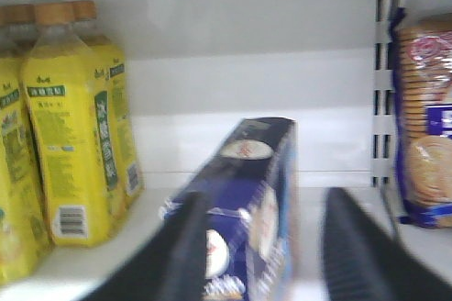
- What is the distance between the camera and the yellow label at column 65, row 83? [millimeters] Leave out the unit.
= 372
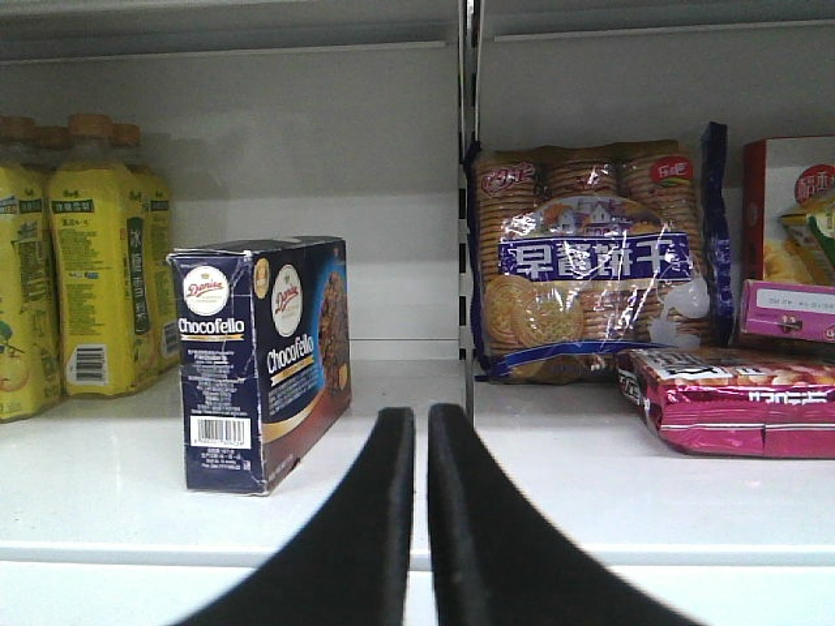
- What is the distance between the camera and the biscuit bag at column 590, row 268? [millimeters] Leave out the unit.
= 483
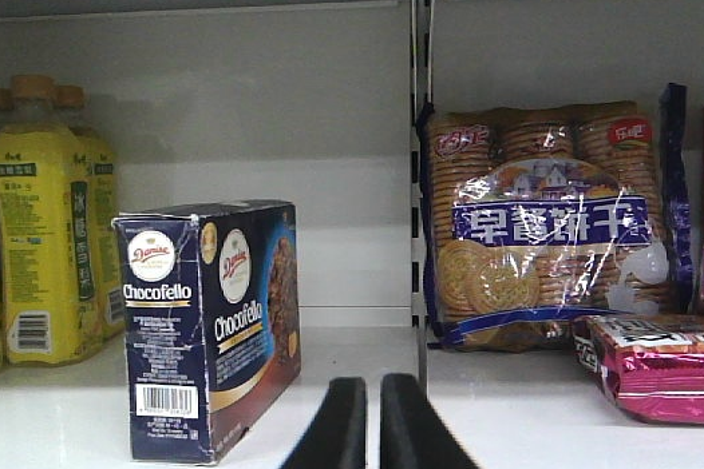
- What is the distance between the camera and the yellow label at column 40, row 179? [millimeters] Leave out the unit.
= 478
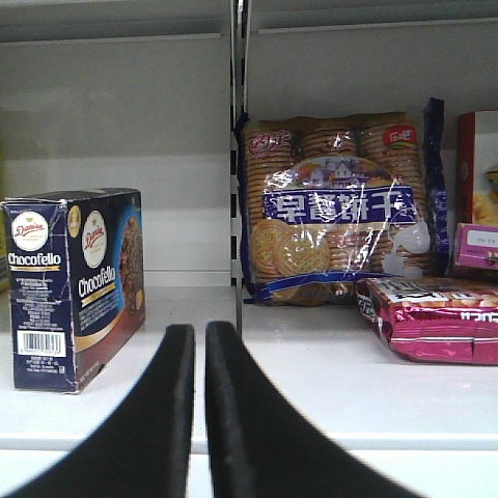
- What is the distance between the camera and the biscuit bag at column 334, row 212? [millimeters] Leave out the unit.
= 485
